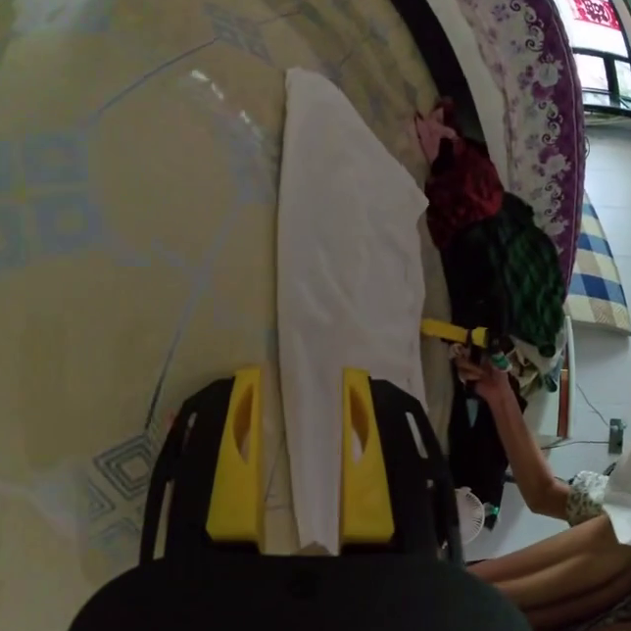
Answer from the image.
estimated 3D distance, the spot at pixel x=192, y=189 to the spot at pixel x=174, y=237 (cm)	3.3
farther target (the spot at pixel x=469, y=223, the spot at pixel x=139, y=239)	spot at pixel x=469, y=223
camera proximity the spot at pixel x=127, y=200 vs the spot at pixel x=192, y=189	spot at pixel x=127, y=200
